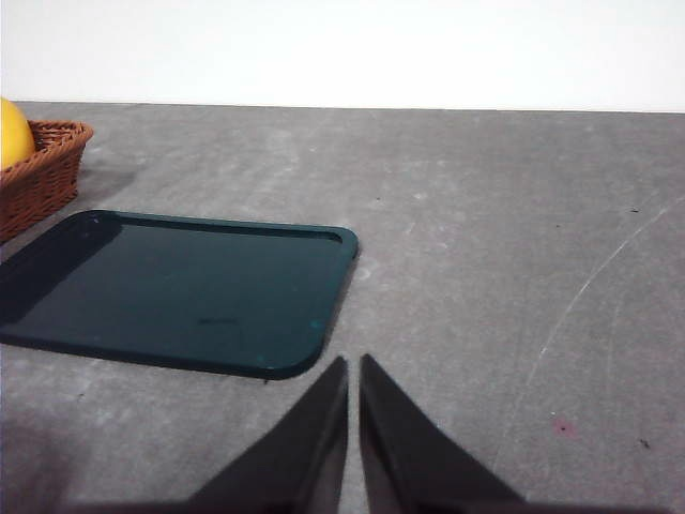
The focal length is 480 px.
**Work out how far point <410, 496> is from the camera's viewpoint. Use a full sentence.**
The distance between the lens and point <410, 496> is 2.6 inches.

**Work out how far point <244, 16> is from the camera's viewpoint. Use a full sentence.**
The distance between the lens and point <244, 16> is 26.3 inches.

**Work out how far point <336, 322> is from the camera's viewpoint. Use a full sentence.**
The distance between the lens and point <336, 322> is 12.5 inches.

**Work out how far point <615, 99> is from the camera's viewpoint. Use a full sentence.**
The distance between the lens and point <615, 99> is 25.1 inches.

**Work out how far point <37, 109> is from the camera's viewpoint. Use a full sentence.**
The distance between the lens and point <37, 109> is 29.7 inches.

